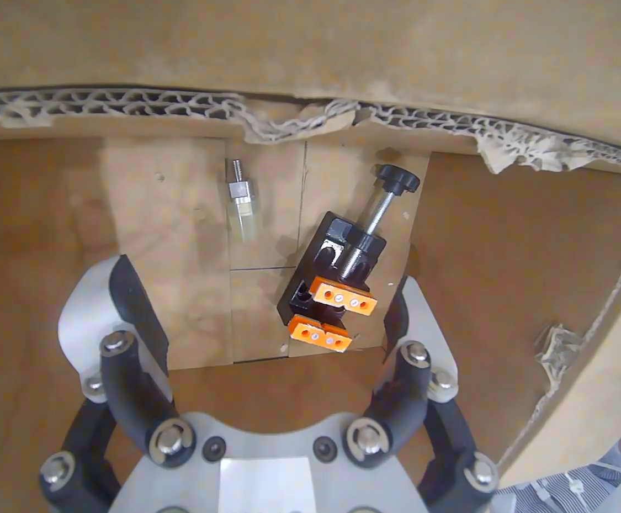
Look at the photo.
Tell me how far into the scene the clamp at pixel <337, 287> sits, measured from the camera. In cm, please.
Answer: 21 centimetres
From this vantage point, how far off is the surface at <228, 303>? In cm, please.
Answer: 24 centimetres
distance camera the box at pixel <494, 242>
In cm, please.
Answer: 19 centimetres
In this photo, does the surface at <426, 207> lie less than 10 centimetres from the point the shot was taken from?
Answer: no
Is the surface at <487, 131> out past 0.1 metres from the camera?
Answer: no
